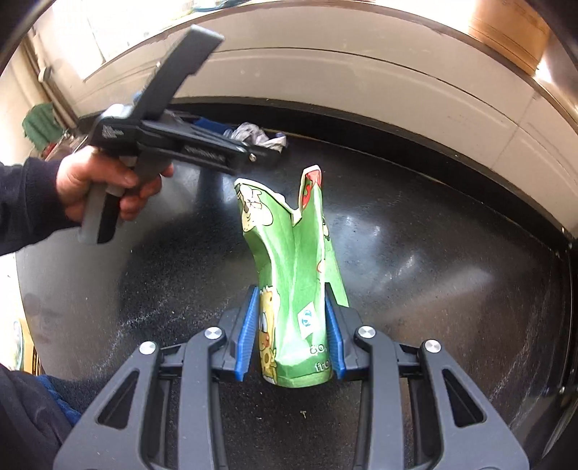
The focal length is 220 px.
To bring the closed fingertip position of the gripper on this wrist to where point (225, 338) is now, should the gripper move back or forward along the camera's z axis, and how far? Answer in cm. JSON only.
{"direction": "back", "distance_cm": 5.3}

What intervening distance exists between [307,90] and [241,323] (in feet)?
0.797

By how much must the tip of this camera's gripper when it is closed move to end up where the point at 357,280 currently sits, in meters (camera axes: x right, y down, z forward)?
(0.054, -0.001, 0.046)

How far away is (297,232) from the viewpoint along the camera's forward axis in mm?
128

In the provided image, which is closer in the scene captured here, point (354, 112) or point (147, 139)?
point (147, 139)

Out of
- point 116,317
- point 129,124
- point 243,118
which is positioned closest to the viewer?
point 129,124

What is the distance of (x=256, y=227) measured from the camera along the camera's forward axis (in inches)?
4.43

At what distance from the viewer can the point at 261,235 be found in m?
0.112

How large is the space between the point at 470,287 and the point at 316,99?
0.857 feet

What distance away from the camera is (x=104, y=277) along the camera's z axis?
0.631ft

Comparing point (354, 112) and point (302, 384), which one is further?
point (354, 112)

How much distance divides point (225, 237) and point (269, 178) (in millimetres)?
79

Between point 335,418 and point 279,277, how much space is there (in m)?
0.128

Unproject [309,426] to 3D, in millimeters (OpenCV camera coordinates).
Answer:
(15, 145, 124)

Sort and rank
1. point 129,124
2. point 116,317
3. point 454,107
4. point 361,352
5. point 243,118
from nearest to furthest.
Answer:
point 361,352
point 129,124
point 454,107
point 116,317
point 243,118

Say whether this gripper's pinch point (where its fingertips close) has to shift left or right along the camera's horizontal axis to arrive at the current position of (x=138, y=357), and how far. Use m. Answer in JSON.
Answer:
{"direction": "left", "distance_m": 0.055}

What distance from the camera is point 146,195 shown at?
0.545 feet

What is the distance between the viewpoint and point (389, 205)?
0.672 feet

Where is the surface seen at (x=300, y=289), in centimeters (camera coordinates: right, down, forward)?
(0.5, 2.6, 10.8)

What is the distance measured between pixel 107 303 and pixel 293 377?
22.7 centimetres

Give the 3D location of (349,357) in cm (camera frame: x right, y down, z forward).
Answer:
(2.1, 4.2, 6.8)

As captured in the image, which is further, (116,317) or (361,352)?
(116,317)

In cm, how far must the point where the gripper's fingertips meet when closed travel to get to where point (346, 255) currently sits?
7.6

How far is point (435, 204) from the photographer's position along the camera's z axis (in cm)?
20.2

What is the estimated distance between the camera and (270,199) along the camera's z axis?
13.0 cm

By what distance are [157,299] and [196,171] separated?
0.509 ft

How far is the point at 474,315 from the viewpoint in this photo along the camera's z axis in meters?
0.147
